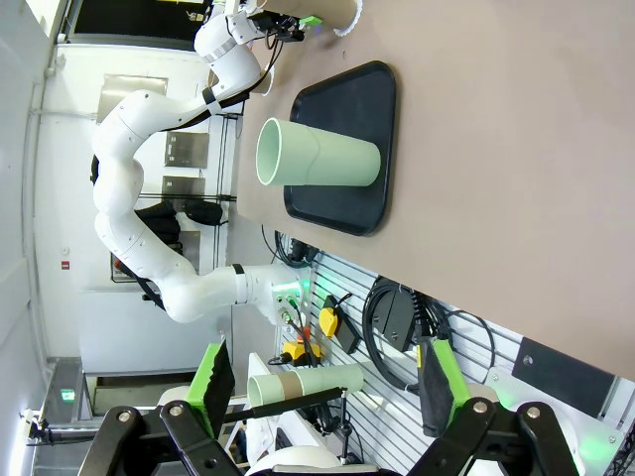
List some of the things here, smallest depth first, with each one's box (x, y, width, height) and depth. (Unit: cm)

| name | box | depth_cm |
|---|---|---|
| light green cup | [257, 118, 124, 68] | 41.3 |
| black tray | [284, 61, 112, 175] | 53.5 |
| light green cup | [247, 364, 117, 43] | 69.5 |
| green exit sign | [61, 389, 14, 14] | 327.5 |
| metal wall box | [97, 74, 71, 50] | 335.0 |
| metal wall box | [165, 132, 44, 37] | 383.3 |

